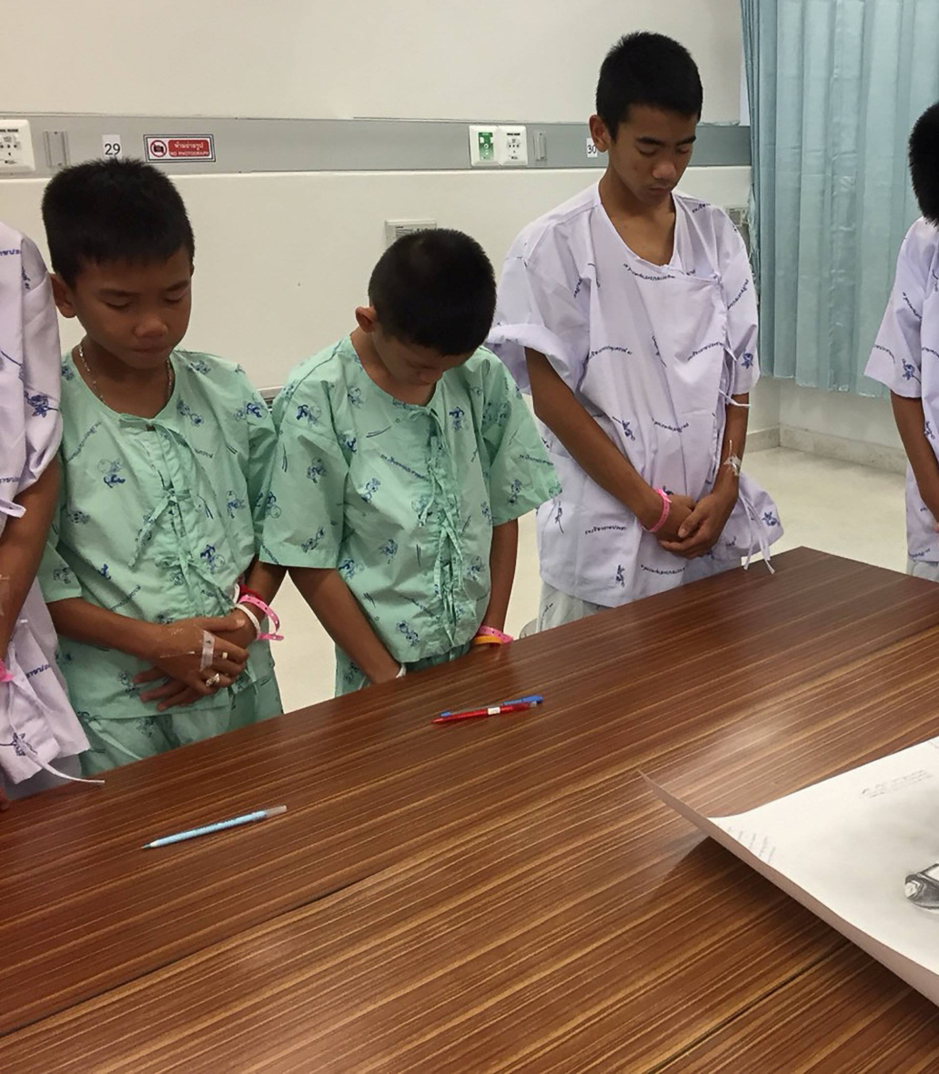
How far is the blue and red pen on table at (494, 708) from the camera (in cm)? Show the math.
Edge pixels: (433, 722), (543, 700)
True size ≈ 12.2 cm
Size in pixels = √((543 - 433)² + (722 - 700)²) = 112 px
Focal length ≈ 1010 px
Distance = focal length · true size / size in pixels = 1010 · 12.2 / 112 = 110.0 cm
